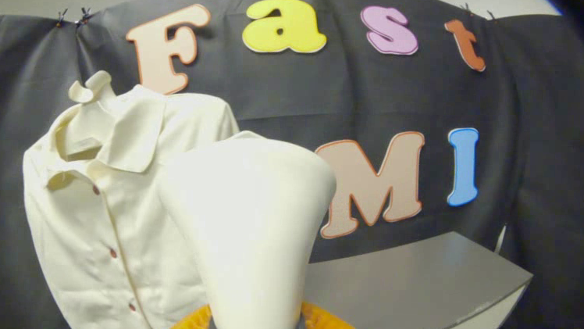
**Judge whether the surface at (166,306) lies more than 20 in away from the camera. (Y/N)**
N

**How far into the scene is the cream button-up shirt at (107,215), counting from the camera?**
25.5 cm

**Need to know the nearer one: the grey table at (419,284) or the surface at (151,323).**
the surface at (151,323)

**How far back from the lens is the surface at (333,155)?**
65.1 cm

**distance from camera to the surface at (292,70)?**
63.4 cm

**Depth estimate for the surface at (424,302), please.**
30.5 cm

